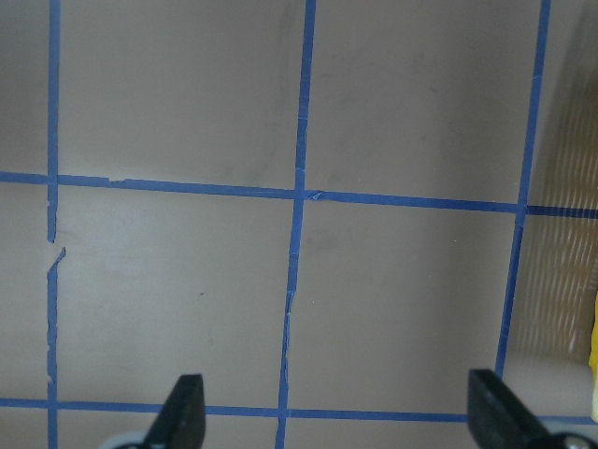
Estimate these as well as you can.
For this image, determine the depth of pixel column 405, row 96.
roughly 0.441 metres

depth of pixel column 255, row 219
roughly 0.449 metres

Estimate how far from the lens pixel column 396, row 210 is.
roughly 0.456 metres

